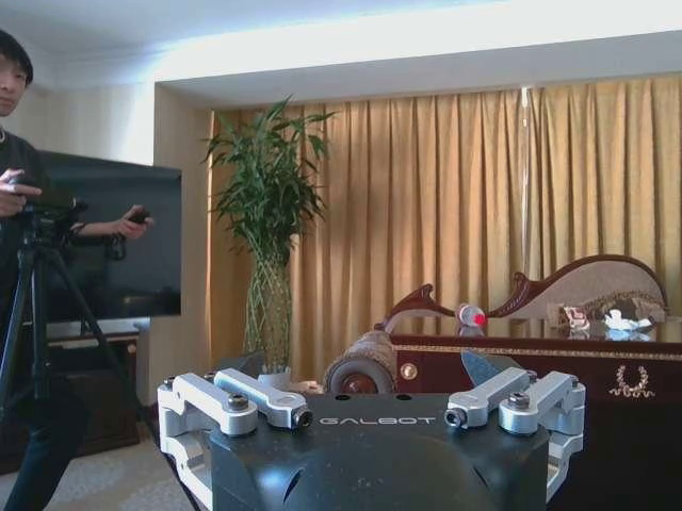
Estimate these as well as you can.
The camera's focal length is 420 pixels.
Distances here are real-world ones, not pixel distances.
The distance from pixel (521, 165) to pixel (537, 196) is 0.8 ft.
distance from pixel (622, 175) to pixel (602, 150) is roughly 0.7 ft
The range from the camera to pixel (239, 150) is 8.9 ft.
